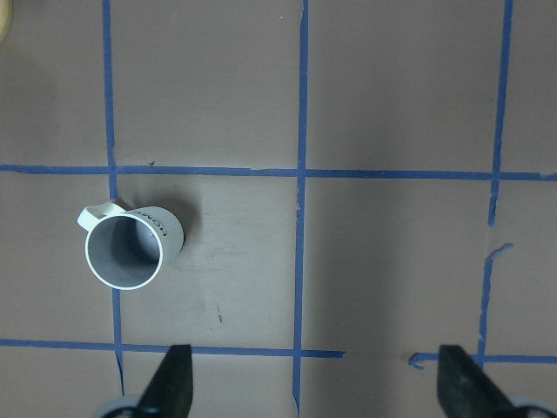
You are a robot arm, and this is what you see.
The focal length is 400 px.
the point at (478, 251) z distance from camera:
51 centimetres
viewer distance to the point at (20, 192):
52 centimetres
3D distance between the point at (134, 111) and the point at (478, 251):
47 centimetres
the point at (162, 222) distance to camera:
46 centimetres
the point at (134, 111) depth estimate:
50 centimetres
